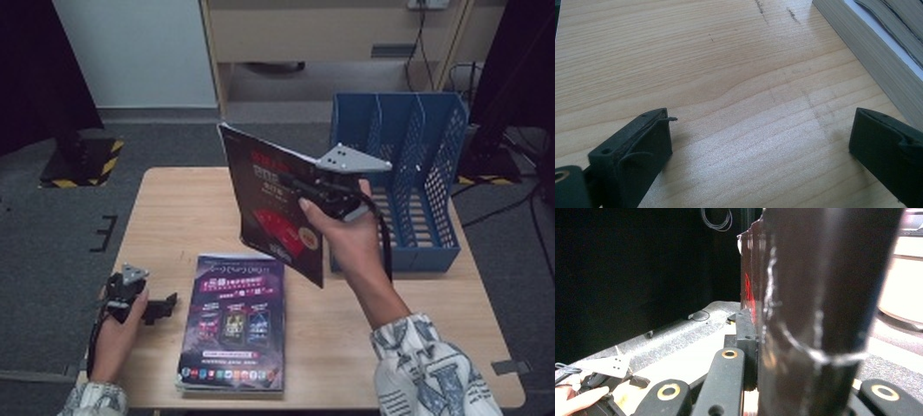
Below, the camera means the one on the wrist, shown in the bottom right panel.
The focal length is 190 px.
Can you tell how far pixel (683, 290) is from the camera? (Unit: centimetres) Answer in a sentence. The depth of pixel (683, 290) is 153.2 cm.
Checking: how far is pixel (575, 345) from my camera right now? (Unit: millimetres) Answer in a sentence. Seen from the camera, pixel (575, 345) lies at a depth of 1153 mm.
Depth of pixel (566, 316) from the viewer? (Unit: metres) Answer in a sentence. Pixel (566, 316) appears at a camera distance of 1.054 m.
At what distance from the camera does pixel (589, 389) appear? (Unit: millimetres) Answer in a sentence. The estimated depth of pixel (589, 389) from the camera is 317 mm.
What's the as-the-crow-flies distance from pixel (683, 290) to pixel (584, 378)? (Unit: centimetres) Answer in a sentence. In the real scene, pixel (683, 290) and pixel (584, 378) are separated by 125.6 cm, point to point.
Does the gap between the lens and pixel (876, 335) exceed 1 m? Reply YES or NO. YES.
